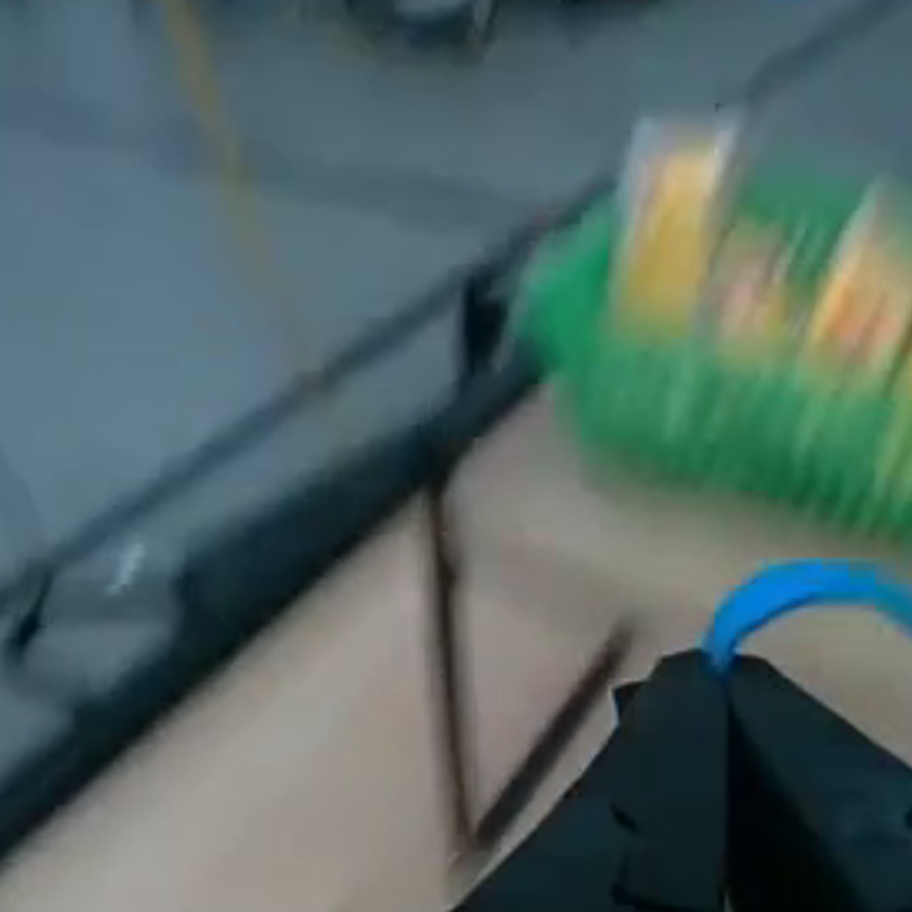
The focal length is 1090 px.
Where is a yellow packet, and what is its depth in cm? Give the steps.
Location: (679, 172)
Opposite edges: (622, 215), (717, 229)
Size in the image = √((717 - 622)² + (229 - 215)²) = 96 px
Real size ≈ 2.8 cm
Depth = focal length · real size / size in the image = 1090 · 2.8 / 96 = 31.8 cm
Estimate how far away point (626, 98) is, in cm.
363.2
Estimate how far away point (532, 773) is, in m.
0.41
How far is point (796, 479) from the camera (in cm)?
28.9
